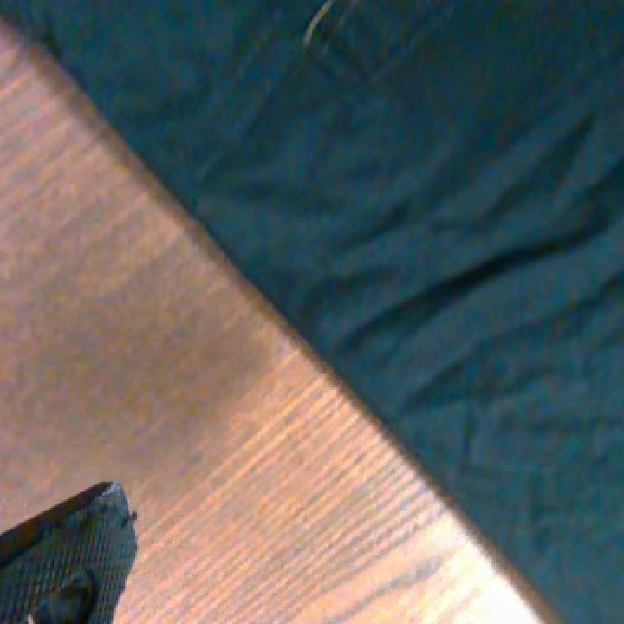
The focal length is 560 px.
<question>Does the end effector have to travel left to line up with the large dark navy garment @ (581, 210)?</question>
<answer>nope</answer>
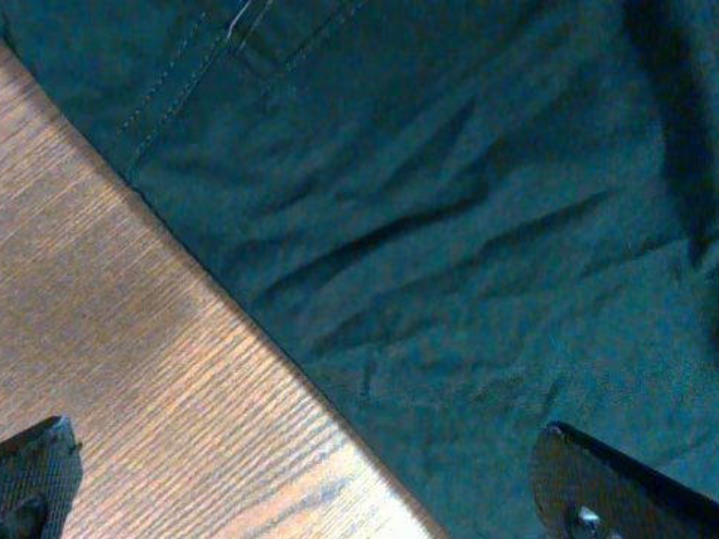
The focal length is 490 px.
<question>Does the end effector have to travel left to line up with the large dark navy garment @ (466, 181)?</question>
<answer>nope</answer>
